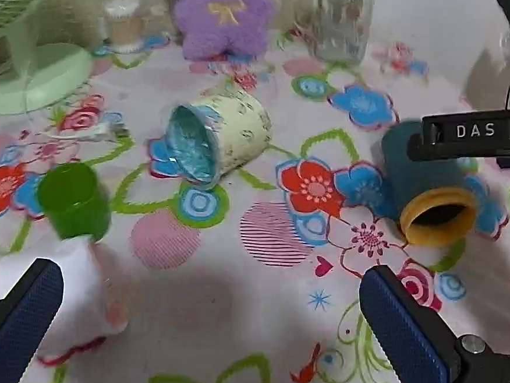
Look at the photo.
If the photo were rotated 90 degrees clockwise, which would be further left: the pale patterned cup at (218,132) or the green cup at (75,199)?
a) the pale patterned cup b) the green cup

b

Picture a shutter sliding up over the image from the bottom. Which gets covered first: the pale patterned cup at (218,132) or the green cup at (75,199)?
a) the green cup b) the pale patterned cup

a

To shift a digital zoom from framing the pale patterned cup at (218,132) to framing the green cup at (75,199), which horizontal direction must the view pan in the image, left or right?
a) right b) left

b

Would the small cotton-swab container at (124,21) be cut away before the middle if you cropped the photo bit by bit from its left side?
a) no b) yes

b

